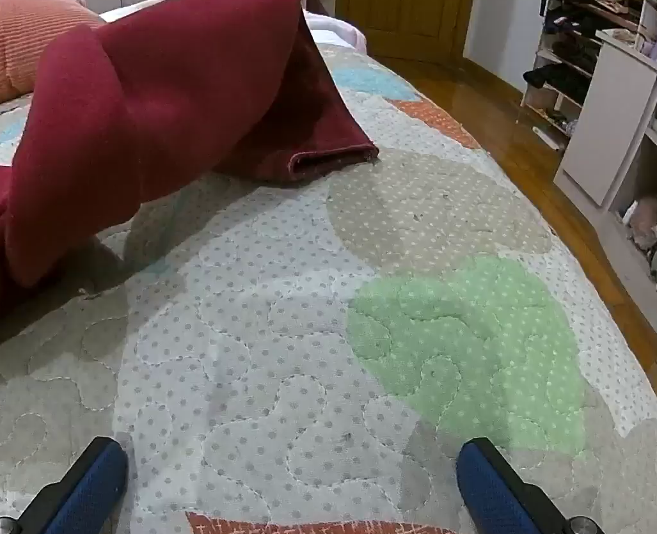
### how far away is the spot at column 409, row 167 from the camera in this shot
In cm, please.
About 21.4 cm

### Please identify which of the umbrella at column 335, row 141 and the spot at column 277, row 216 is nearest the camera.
I can't find the umbrella in this picture.

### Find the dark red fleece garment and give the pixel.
column 155, row 96

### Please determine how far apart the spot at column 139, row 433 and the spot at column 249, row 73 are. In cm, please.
About 13.1 cm

